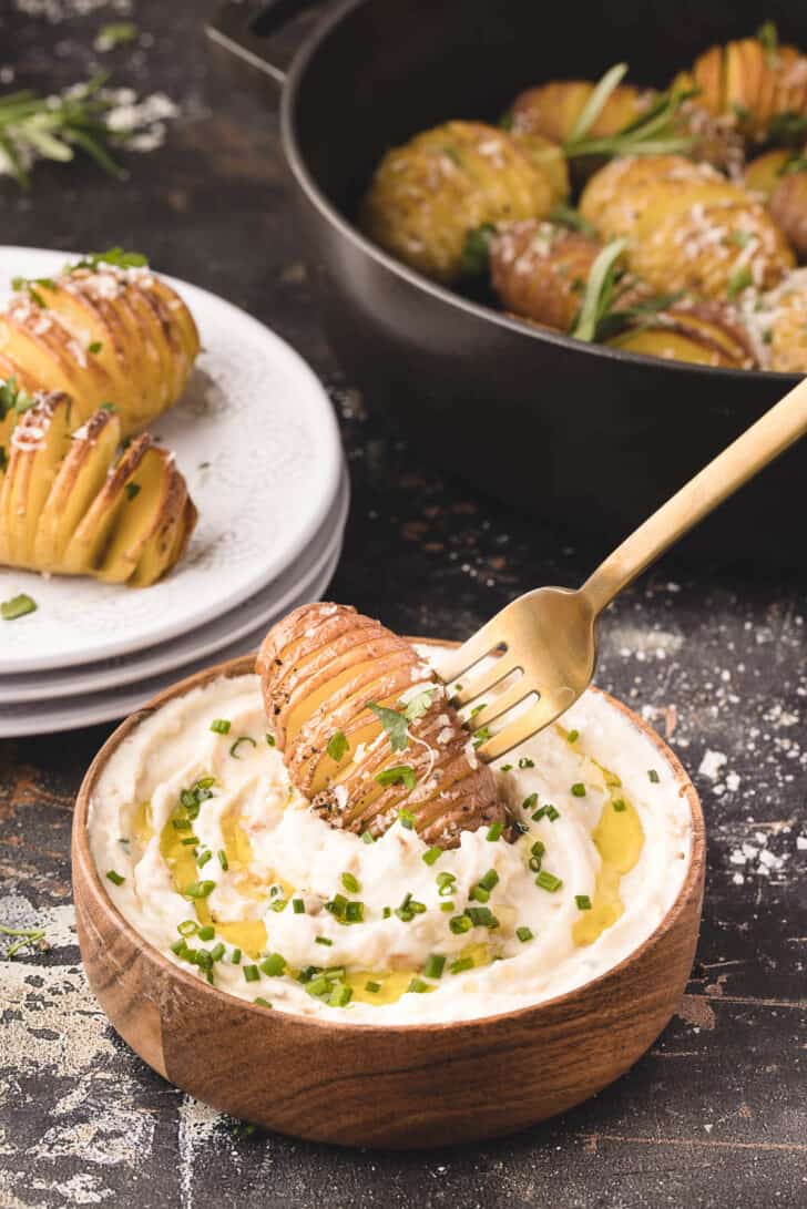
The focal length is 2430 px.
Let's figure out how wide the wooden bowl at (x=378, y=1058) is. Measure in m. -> roughly 0.128 metres
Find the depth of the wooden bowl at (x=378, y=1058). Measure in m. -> roughly 0.543 metres
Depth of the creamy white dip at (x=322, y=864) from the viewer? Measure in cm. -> roughly 58.7 centimetres
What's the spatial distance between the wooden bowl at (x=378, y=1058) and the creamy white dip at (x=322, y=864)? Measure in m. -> roughly 0.060 metres
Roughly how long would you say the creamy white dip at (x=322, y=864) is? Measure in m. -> roughly 0.142 metres
